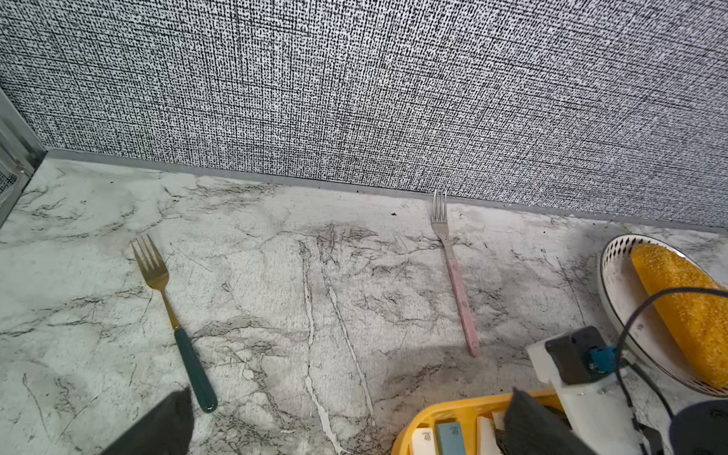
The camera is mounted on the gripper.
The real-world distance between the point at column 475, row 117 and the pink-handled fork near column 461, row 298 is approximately 0.217 m.
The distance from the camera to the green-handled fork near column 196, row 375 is 0.296 m.
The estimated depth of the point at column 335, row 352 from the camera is 0.346 m.
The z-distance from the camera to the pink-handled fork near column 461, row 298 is 0.411 m.
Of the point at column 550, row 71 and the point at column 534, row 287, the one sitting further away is the point at column 534, row 287.
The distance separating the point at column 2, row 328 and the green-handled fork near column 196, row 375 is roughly 0.188 m.
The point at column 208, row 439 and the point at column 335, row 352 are 0.138 m apart.
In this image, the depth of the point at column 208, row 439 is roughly 0.282 m.
